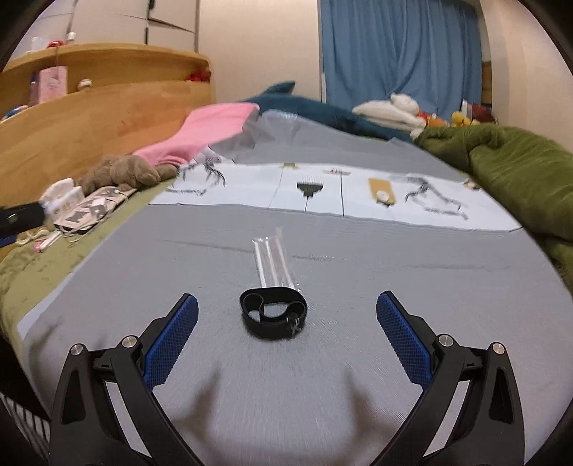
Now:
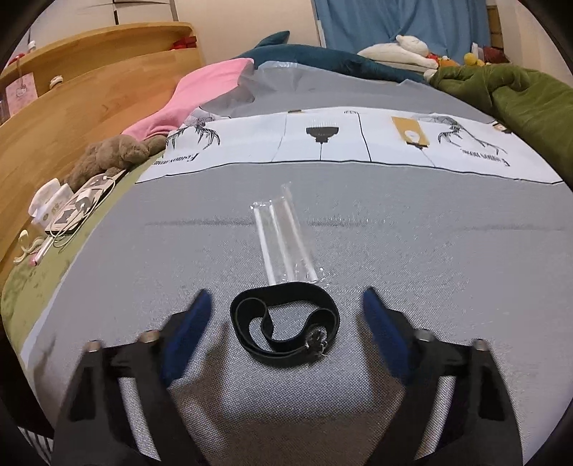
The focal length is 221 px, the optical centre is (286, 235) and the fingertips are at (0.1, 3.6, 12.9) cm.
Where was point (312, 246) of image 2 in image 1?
[293, 270]
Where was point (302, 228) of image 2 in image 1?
[288, 258]
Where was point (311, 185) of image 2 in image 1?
[296, 230]
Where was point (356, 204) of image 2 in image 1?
[328, 246]
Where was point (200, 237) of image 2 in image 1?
[210, 256]
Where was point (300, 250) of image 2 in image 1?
[285, 272]
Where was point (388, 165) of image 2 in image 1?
[357, 220]
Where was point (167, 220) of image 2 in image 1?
[181, 240]
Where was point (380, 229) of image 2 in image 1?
[342, 263]
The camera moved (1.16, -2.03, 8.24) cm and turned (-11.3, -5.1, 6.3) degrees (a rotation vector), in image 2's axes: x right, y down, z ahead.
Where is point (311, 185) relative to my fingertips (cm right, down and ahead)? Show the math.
In image 1: (296, 230)
Lens distortion: small
Corrected for the turn = (296, 230) rotated by (11.3, 5.1, -6.3) degrees = (313, 183)
Shift in x = 313 − 311 = 2 px, too small to triangulate
Estimated depth ≈ 23.5 cm
Right of the camera = (x − centre x) × depth / focal length = (311 − 286) × 23.5 / 221 = 2.7 cm
Down from the camera = (y − centre y) × depth / focal length = (185 − 235) × 23.5 / 221 = -5.3 cm
From the fingertips = (right, down, depth) − fingertips = (2.7, -5.3, 23.5) − (0.1, 3.6, 12.9) = (2.6, -8.9, 10.6) cm
Would closing now pinch that exact spot? no
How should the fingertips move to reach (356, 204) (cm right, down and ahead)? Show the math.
In image 1: (328, 246)
Lens distortion: small
Corrected for the turn = (328, 246) rotated by (11.3, 5.1, -6.3) degrees = (348, 196)
Shift in x = 348 − 356 = -8 px, too small to triangulate
Estimated depth ≈ 20.2 cm
Right of the camera ≈ 6.7 cm
Down from the camera ≈ -3.0 cm
From the fingertips = (right, down, depth) − fingertips = (6.7, -3.0, 20.2) − (0.1, 3.6, 12.9) = (6.6, -6.6, 7.3) cm
Would closing now pinch that exact spot? no
